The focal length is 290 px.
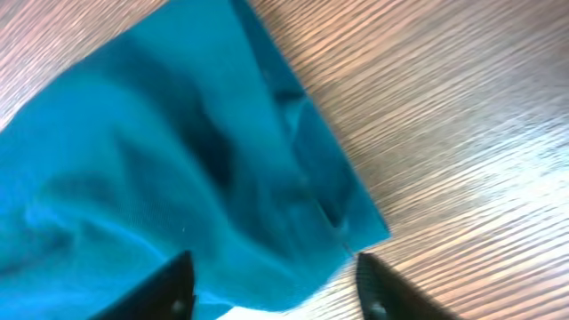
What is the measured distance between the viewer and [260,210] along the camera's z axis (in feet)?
0.469

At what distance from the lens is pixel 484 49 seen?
5.79 inches

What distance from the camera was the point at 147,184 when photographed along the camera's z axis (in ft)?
0.506

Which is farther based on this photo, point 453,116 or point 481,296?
point 481,296

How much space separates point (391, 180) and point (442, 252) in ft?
0.188

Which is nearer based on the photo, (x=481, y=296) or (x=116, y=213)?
(x=116, y=213)

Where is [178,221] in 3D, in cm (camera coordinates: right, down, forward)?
(-5.4, 3.3, 15.0)

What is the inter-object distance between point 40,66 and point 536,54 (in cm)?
29.0

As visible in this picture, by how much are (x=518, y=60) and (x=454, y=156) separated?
5.7 cm

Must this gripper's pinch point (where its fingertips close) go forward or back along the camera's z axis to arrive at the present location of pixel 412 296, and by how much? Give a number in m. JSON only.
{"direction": "back", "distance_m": 0.031}

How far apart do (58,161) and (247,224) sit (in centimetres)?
12.3

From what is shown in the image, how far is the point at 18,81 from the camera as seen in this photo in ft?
0.630

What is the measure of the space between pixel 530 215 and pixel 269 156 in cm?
15.4

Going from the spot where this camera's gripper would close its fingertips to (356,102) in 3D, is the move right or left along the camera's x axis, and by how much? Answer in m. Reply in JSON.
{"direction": "right", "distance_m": 0.043}

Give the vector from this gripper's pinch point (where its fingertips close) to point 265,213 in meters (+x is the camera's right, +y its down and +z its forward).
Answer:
(-0.008, -0.008, 0.048)

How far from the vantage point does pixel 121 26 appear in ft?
0.564

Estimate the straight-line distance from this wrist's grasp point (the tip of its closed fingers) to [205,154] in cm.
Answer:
7.5

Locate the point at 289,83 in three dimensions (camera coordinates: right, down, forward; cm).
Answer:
(0.4, -4.1, 15.5)

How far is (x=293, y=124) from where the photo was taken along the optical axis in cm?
14.9

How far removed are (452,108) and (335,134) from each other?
0.211ft

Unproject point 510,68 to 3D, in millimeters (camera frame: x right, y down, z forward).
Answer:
(118, -47, 147)

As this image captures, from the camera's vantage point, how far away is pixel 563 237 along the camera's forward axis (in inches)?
6.51

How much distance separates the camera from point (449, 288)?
0.184 meters

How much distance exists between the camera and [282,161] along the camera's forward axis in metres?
0.145
